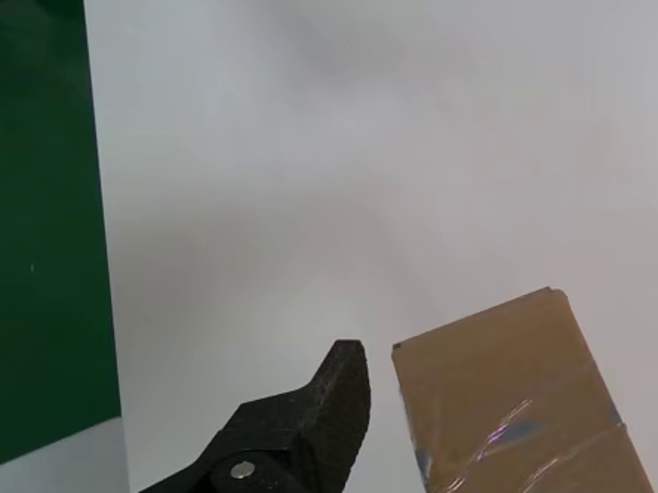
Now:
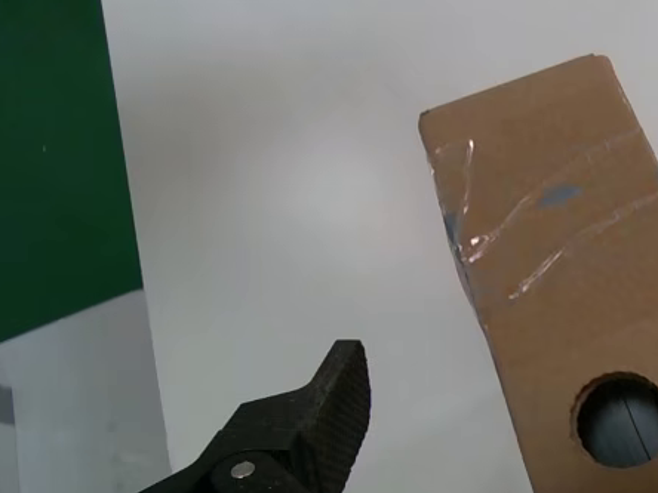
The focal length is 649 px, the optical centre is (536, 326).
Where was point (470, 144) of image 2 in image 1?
[438, 379]
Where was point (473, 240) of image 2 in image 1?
[442, 479]
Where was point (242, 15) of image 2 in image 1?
[230, 171]
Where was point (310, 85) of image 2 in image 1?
[294, 237]
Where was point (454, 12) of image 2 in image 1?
[430, 166]
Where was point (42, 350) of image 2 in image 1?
[13, 482]
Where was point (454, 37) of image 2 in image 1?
[430, 190]
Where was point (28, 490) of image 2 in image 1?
out of view
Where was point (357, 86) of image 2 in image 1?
[339, 237]
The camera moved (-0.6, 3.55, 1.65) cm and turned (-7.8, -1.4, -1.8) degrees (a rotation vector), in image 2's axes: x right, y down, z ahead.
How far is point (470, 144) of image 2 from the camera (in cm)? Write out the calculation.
Same point in image 1: (438, 379)
Lens distortion: small
Corrected for the turn = (438, 379) rotated by (7.8, 1.4, 1.8) degrees = (454, 288)
Parallax in y = 288 - 144 = 144 px
Pixels from centre = 288 - 326 = -38 px
Depth = (focal length * move down - pixels from centre * move ahead) / parallax = (649 * 3.55 - (-38) * 1.65) / 144 = (2303.95 - (-62.7)) / 144 = 2366.65 / 144 = 16.4 cm
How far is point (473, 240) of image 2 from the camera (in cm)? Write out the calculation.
Same point in image 1: (442, 479)
Lens distortion: small
Corrected for the turn = (442, 479) rotated by (7.8, 1.4, 1.8) degrees = (457, 385)
Parallax in y = 385 - 240 = 145 px
Pixels from centre = 385 - 326 = 59 px
Depth = (focal length * move down - pixels from centre * move ahead) / parallax = (649 * 3.55 - 59 * 1.65) / 145 = (2303.95 - 97.35) / 145 = 2206.6 / 145 = 15.2 cm
